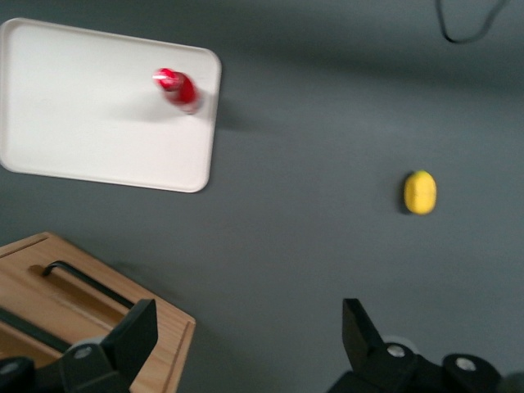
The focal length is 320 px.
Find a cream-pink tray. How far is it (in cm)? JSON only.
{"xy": [83, 115], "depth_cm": 57.4}
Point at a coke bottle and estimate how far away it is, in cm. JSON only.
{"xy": [177, 88], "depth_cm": 43.7}
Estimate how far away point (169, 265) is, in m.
0.629
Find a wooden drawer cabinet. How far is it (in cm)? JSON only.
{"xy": [74, 319], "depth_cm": 44.3}
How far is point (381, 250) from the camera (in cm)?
66.2
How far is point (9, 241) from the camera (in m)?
0.595
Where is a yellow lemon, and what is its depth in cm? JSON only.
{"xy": [420, 193], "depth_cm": 60.1}
